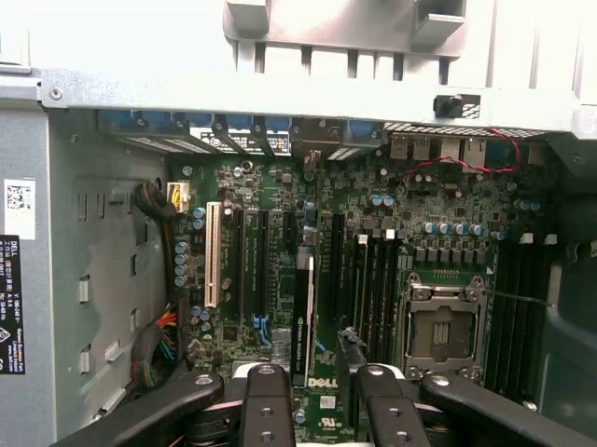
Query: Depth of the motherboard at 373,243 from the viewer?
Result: 29.9 centimeters
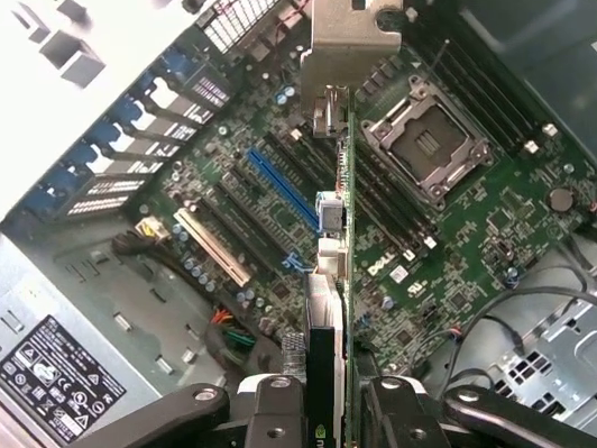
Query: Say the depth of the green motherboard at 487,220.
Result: 38.0 centimeters
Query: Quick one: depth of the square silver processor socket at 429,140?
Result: 37.4 centimeters
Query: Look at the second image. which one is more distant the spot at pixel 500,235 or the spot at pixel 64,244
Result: the spot at pixel 500,235
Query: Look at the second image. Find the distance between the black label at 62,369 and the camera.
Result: 26.1 centimeters
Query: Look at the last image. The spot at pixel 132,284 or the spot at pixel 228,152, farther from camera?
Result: the spot at pixel 228,152
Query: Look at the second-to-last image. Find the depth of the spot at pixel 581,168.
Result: 24.9 centimeters
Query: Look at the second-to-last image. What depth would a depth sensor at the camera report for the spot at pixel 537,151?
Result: 28.0 centimeters
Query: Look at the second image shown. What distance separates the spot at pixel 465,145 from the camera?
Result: 37.1 centimeters
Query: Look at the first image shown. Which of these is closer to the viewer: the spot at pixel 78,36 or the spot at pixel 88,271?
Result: the spot at pixel 88,271
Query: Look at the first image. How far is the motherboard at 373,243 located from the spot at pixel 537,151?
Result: 14.3 centimeters
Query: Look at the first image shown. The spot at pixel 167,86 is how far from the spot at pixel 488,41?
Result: 29.1 centimeters
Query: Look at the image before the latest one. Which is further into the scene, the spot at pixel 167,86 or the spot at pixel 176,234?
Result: the spot at pixel 176,234
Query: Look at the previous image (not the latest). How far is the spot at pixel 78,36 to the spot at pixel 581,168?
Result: 39.6 centimeters
